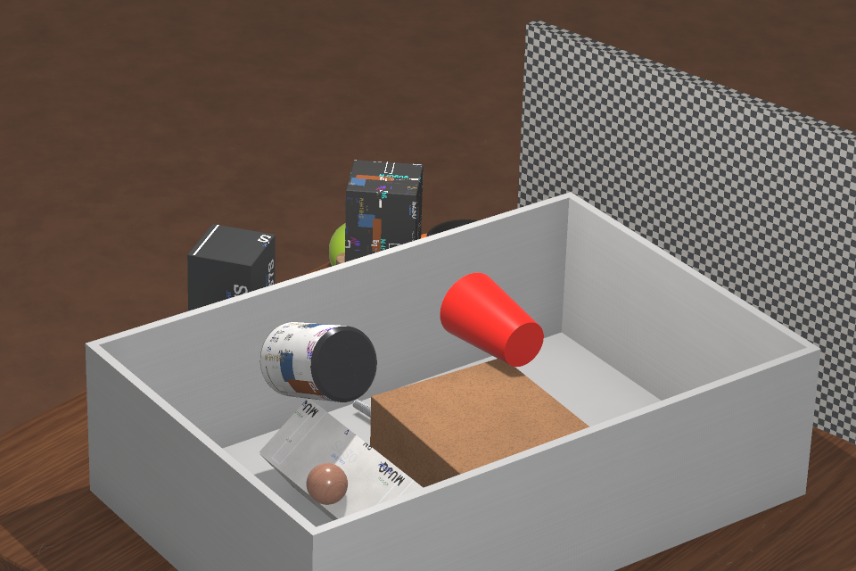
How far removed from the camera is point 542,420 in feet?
9.595

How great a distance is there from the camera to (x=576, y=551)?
2.825 meters

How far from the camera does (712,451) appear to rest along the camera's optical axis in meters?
2.883

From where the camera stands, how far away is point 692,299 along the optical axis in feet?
10.015

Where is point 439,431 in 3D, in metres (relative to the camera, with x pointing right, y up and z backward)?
(0.011, -0.143, -2.902)

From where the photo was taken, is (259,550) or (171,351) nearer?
(259,550)

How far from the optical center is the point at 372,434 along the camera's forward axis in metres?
2.975

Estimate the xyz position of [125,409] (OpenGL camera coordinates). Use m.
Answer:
(-0.291, -0.120, -2.851)

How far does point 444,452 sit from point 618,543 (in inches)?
7.45

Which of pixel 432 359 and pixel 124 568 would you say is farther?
pixel 432 359

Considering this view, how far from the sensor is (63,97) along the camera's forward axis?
5348 millimetres

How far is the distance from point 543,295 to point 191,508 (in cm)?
59.2

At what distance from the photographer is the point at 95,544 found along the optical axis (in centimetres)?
288.4

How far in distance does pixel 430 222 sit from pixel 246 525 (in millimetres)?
2289

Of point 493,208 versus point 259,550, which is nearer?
point 259,550

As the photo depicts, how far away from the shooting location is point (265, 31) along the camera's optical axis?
18.458 feet

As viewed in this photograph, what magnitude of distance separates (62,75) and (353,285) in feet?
8.141
